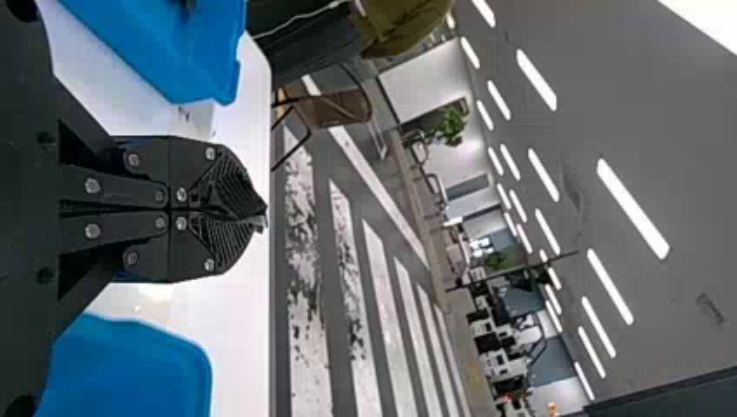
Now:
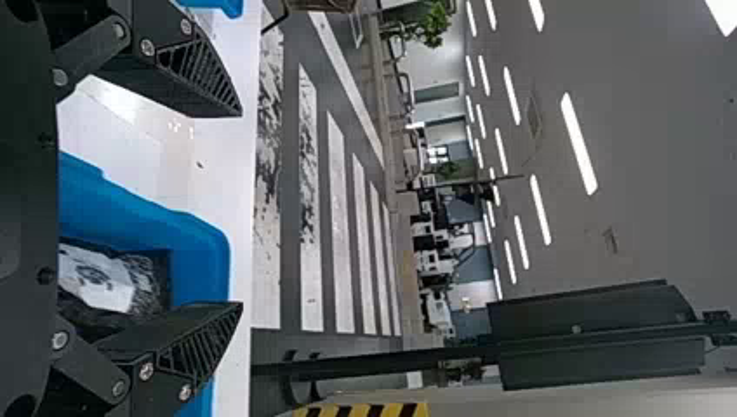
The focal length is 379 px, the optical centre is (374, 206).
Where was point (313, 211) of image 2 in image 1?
[361, 322]
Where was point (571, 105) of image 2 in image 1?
[609, 169]
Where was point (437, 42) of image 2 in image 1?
[457, 141]
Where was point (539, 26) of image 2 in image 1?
[553, 107]
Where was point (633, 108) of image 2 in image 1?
[680, 159]
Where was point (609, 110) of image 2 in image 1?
[652, 166]
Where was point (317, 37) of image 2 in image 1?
[343, 153]
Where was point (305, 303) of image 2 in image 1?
out of view
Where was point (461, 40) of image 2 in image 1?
[480, 135]
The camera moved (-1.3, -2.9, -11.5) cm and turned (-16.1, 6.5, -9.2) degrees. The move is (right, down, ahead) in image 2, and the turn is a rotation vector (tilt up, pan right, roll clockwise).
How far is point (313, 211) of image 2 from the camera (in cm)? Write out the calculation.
Match in image 1: (361, 322)
Lens distortion: small
Without the rotation = (361, 322) rotated by (16.1, -6.5, 9.2) degrees = (309, 206)
Parallax in y = 206 - 211 = -5 px, too small to triangulate
Estimated depth ~ 310.1 cm
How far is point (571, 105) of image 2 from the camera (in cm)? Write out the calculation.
Match in image 1: (609, 169)
Lens distortion: small
Without the rotation = (609, 169) rotated by (16.1, -6.5, 9.2) degrees = (575, 98)
Parallax in y = 98 - 105 = -7 px, too small to triangulate
Estimated depth ~ 442.8 cm
